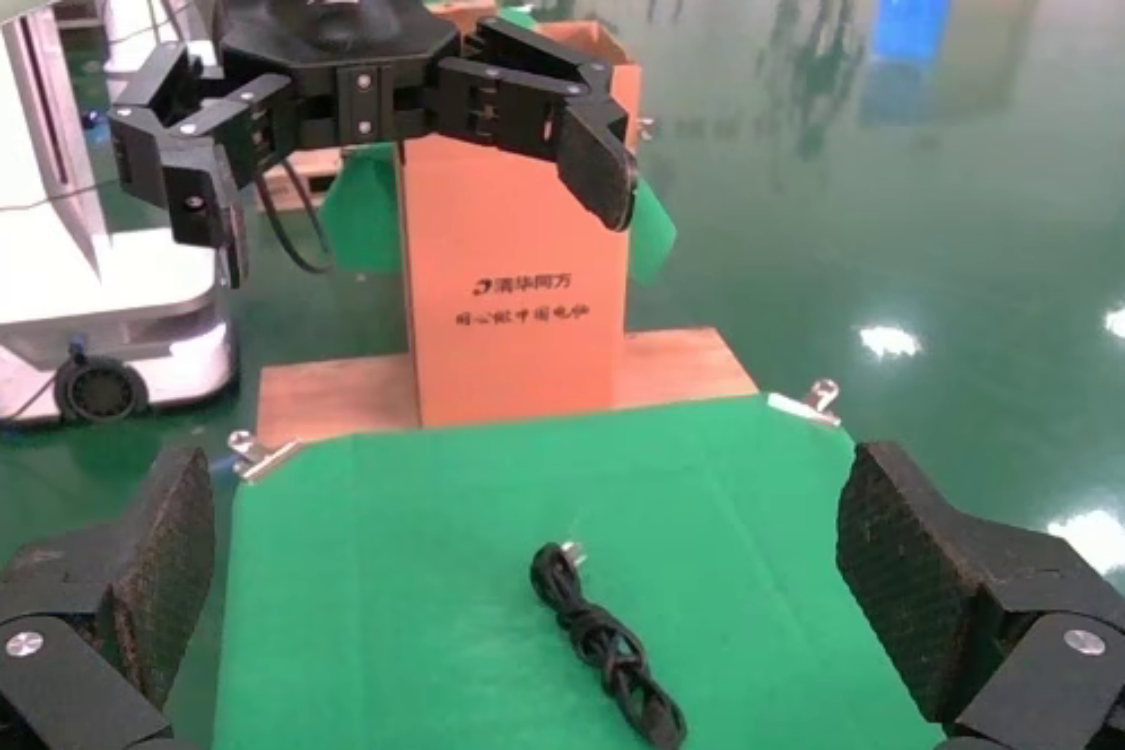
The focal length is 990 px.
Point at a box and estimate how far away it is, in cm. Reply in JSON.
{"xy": [513, 258], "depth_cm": 183.4}
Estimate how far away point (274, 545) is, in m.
0.861
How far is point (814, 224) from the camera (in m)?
2.723
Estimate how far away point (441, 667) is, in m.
0.738
